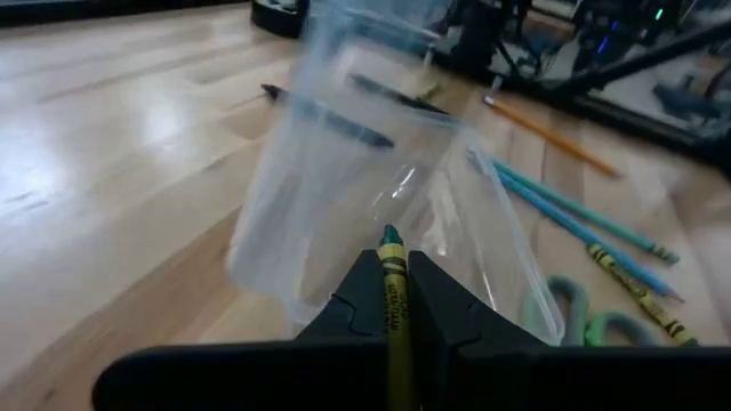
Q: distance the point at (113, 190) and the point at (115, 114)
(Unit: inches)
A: About 3.6 inches.
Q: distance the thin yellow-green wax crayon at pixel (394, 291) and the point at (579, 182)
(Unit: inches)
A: About 13.7 inches.
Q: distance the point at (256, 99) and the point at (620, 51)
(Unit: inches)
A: About 19.0 inches.
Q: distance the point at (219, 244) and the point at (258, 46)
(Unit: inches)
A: About 13.1 inches.
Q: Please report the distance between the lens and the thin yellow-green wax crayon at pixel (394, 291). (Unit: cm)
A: About 8.7 centimeters from the camera.
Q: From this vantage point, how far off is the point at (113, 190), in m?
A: I'd say 0.217 meters.
